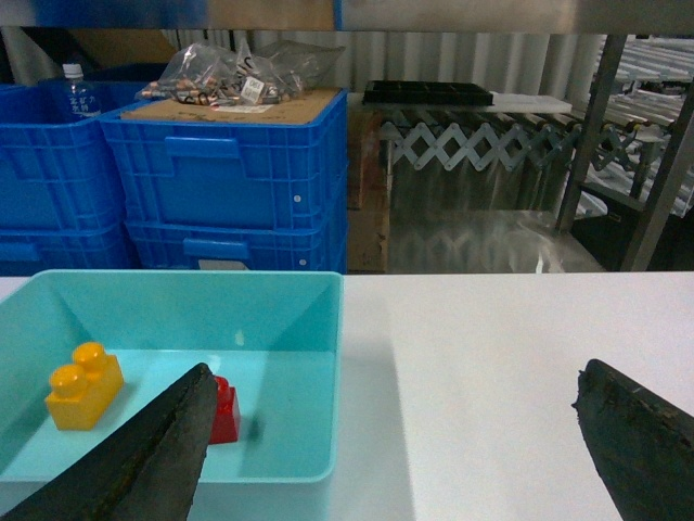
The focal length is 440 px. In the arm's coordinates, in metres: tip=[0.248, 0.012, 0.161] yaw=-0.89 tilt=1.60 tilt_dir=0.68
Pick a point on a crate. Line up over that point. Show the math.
Crate: pixel (264, 328)
Where the gripper would land: below the picture
Error right in the picture ≈ -0.107 m
Error up in the picture ≈ 0.299 m
Picture right, in the arm's axes = (cos(yaw), sin(yaw)) = (cos(-0.89), sin(-0.89)) = (0.629, -0.777)
Picture up, in the arm's axes = (-sin(yaw), cos(yaw)) = (0.777, 0.629)
Move = error right × picture right + error up × picture up = -0.107 × (0.629, -0.777) + 0.299 × (0.777, 0.629) = (0.165, 0.271) m
New position = tip + move = (0.248, 0.012) + (0.165, 0.271) = (0.413, 0.283) m
Length of the move = √(0.165² + 0.271²) = 0.317 m
Already lined up (within 0.02 m)? 0.317 ≥ 0.02, so no
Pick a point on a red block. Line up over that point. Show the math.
Red block: pixel (228, 420)
Where the gripper would land: below the picture
Error right in the picture ≈ -0.113 m
Error up in the picture ≈ 0.178 m
Picture right, in the arm's axes = (cos(yaw), sin(yaw)) = (cos(-0.89), sin(-0.89)) = (0.629, -0.777)
Picture up, in the arm's axes = (-sin(yaw), cos(yaw)) = (0.777, 0.629)
Move = error right × picture right + error up × picture up = -0.113 × (0.629, -0.777) + 0.178 × (0.777, 0.629) = (0.067, 0.200) m
New position = tip + move = (0.248, 0.012) + (0.067, 0.200) = (0.315, 0.212) m
Length of the move = √(0.067² + 0.200²) = 0.211 m
Already lined up (within 0.02 m)? 0.211 ≥ 0.02, so no
